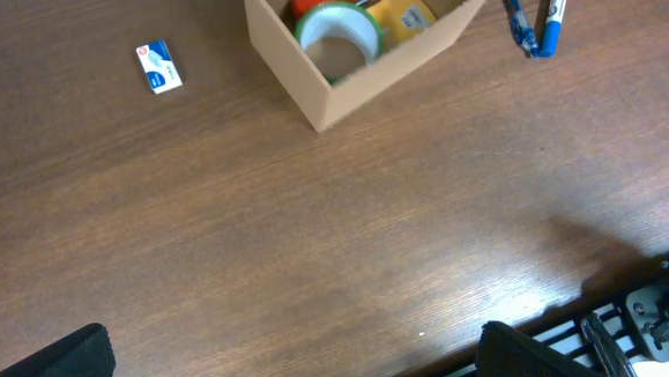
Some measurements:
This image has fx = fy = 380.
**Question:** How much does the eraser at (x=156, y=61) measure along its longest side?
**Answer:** Somewhere around 5.5 centimeters.

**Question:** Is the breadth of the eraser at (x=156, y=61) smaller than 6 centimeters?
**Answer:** yep

